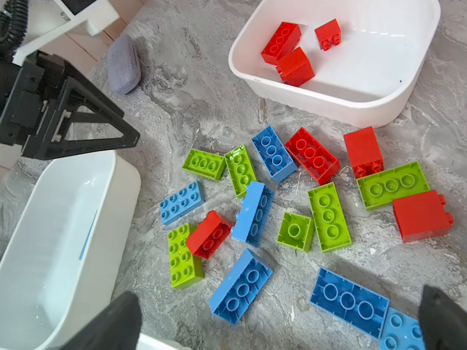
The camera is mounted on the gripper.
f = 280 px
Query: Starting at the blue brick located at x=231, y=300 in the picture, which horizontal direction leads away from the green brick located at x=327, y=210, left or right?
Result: left
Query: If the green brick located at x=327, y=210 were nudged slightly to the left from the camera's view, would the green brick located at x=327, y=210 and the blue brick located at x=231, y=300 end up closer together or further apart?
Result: closer together
